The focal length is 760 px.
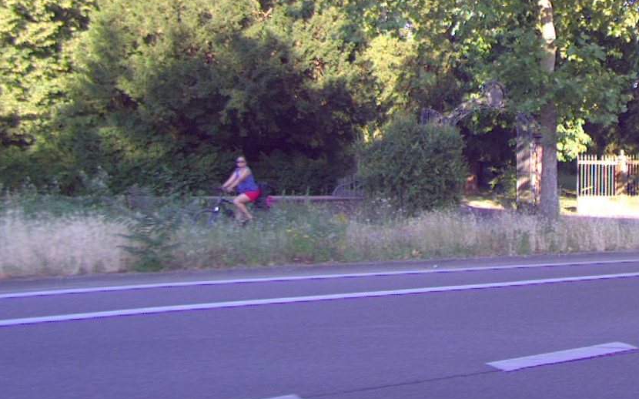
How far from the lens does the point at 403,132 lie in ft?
81.6

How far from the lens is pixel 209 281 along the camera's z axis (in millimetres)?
10126

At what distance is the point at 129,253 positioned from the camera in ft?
36.4

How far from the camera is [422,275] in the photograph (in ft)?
33.6

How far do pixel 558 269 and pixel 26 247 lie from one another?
7167 millimetres

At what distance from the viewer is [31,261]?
34.9ft

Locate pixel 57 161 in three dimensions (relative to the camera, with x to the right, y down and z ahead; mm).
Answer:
(-9112, -1368, 29537)

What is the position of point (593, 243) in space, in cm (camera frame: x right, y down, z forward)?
(513, 81, 1364)

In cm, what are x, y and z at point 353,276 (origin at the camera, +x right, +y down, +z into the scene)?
(49, 99, 1043)

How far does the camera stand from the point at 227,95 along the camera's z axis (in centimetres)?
2797

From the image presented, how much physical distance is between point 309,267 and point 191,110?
19.0m

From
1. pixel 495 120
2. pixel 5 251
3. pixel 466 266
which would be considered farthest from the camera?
pixel 495 120

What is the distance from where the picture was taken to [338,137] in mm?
34304

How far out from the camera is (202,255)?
1129 centimetres

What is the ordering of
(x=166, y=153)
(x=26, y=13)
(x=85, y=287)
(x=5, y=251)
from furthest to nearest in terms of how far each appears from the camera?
(x=26, y=13), (x=166, y=153), (x=5, y=251), (x=85, y=287)

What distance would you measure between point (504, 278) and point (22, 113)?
24.1 metres

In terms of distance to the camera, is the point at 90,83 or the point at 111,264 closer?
the point at 111,264

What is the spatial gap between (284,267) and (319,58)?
19.6 meters

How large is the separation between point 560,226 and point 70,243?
8295mm

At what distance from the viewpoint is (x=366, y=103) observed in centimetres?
3142

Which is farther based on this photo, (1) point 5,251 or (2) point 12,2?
(2) point 12,2

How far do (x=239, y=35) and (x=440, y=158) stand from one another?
8.74 meters

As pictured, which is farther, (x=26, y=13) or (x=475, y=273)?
(x=26, y=13)
